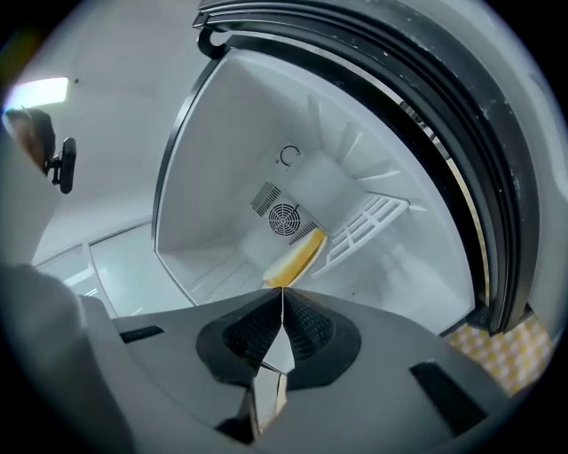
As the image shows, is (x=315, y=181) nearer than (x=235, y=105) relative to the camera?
No

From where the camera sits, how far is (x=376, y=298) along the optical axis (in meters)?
0.219

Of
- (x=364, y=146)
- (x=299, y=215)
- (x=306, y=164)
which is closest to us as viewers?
(x=364, y=146)

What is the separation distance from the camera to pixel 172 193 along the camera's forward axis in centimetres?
17.0

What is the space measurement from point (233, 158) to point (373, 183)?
0.747 ft

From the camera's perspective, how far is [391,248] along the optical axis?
0.254 m

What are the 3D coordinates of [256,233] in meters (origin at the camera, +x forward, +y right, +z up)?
(0.371, -0.081, -0.030)

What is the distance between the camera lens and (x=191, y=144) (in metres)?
0.138

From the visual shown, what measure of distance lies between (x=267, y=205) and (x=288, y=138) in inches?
6.51

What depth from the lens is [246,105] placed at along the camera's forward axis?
14.1 cm

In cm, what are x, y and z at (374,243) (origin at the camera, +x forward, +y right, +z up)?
(26.9, 20.5, -4.6)

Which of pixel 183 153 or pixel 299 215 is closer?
pixel 183 153

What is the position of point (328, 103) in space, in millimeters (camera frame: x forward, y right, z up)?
(76, 32, 88)

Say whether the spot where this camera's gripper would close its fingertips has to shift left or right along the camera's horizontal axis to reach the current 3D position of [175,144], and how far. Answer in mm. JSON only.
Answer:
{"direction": "left", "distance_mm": 131}

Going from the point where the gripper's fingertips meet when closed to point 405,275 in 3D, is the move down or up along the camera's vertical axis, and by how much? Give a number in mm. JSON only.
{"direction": "down", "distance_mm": 48}

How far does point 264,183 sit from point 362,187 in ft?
0.720

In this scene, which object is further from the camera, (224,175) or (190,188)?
(224,175)

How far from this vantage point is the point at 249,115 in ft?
0.529

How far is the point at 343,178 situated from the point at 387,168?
0.172m

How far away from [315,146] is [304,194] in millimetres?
104

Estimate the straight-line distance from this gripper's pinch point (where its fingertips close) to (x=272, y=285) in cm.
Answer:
8.7

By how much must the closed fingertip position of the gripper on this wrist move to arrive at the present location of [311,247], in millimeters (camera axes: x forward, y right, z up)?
(80, 46, 18)

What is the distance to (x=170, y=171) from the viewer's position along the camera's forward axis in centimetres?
14.3

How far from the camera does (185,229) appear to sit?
250 mm

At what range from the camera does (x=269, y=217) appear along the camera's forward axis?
1.104 feet

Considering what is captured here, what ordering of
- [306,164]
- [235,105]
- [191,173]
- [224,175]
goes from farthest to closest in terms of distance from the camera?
[306,164]
[224,175]
[191,173]
[235,105]

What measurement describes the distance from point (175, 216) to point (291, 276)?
0.751 ft
